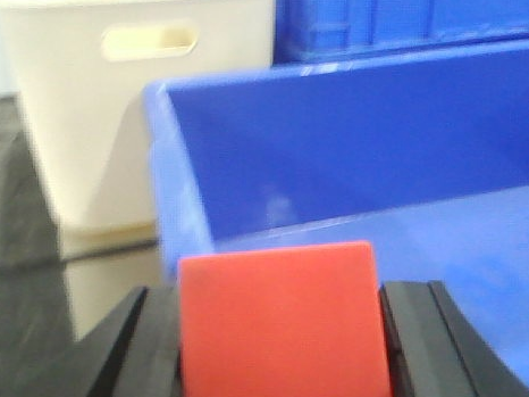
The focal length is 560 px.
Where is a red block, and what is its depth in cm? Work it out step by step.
Location: (286, 386)
Endpoints: (182, 365), (383, 347)
Size in the image = √((383 - 182)² + (365 - 347)²) = 202 px
Real size ≈ 3.3 cm
Depth = focal length · real size / size in the image = 560 · 3.3 / 202 = 9.1 cm
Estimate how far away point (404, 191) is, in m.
0.584
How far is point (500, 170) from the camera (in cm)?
61.0
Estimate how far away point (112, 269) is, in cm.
52.8
